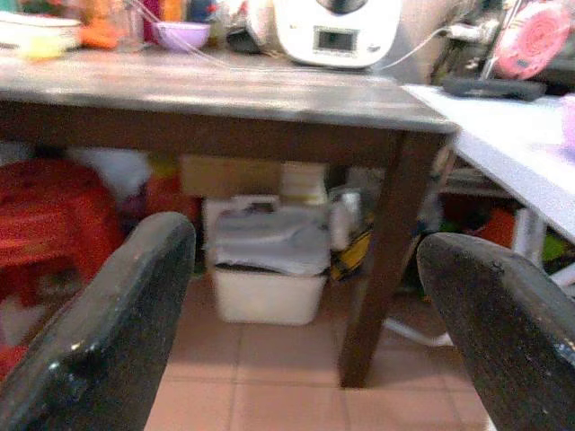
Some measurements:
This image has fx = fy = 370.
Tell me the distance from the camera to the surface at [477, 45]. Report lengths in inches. About 35.0 inches.
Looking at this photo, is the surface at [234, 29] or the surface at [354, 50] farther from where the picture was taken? The surface at [234, 29].
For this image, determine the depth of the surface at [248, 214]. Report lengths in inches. About 42.2 inches.
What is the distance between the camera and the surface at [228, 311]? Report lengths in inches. About 40.9 inches.
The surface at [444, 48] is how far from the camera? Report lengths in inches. About 40.7 inches.
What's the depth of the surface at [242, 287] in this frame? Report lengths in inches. About 38.5 inches.
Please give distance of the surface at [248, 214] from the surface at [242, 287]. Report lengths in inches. About 8.6 inches.
